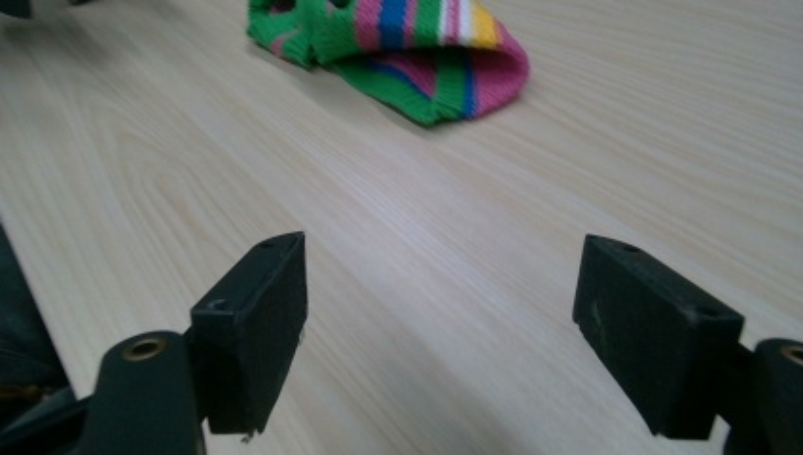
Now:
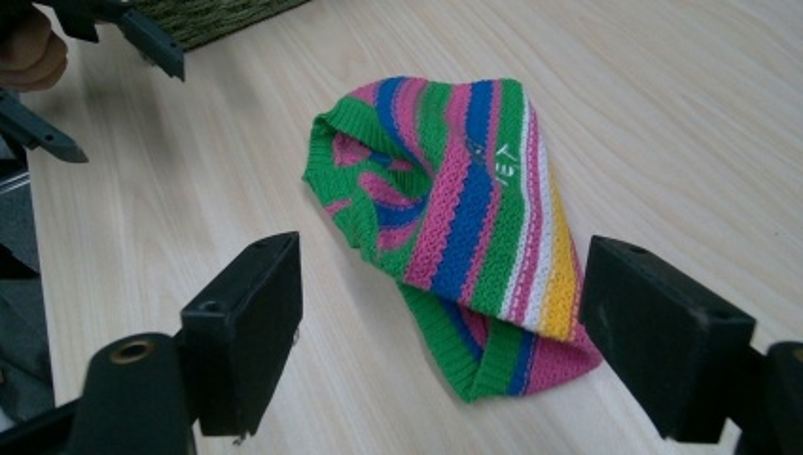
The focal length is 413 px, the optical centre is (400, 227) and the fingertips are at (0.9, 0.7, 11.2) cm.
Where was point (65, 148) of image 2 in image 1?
out of view
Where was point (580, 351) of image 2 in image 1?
[510, 58]
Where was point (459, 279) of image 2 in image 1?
[400, 10]
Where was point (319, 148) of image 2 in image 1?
[256, 10]
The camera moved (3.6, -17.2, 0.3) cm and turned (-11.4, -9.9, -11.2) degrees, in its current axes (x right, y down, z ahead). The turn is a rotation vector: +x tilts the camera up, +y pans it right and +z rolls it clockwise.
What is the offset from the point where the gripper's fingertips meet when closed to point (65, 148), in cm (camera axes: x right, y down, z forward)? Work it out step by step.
Match in image 1: out of view, so can't triangulate
Estimated depth: about 21.0 cm
Right of the camera: about -17.3 cm
Down from the camera: about -4.0 cm
Offset = (right, down, depth) - fingertips = (-17.3, -4.0, 21.0) - (0.9, 0.7, 11.2) = (-18.2, -4.7, 9.8) cm
If I closed now, would that point be between the fingertips? no
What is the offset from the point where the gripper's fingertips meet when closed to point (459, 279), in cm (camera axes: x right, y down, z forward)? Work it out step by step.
Match in image 1: (400, 10)
Lens distortion: small
With the camera's turn undone = (400, 10) rotated by (11.4, 9.9, 11.2) degrees = (536, -104)
Disparity in y = -104 - 279 = -383 px
Pixels from centre = -104 - 227 = -331 px
Depth = (focal length * move down - pixels from centre * move ahead) / disparity = (413 * (-17.2) - (-331) * 0.3) / (-383) = (-7103.6 - (-99.3)) / (-383) = -7004.3 / (-383) = 18.3 cm
Right of the camera = (x - centre x) * depth / focal length = (459 - 400) * 18.3 / 413 = 2.6 cm
Down from the camera = (y - centre y) * depth / focal length = (279 - 227) * 18.3 / 413 = 2.3 cm
Offset = (right, down, depth) - fingertips = (2.6, 2.3, 18.3) - (0.9, 0.7, 11.2) = (1.7, 1.6, 7.1) cm
If I closed now, would that point be between the fingertips? no
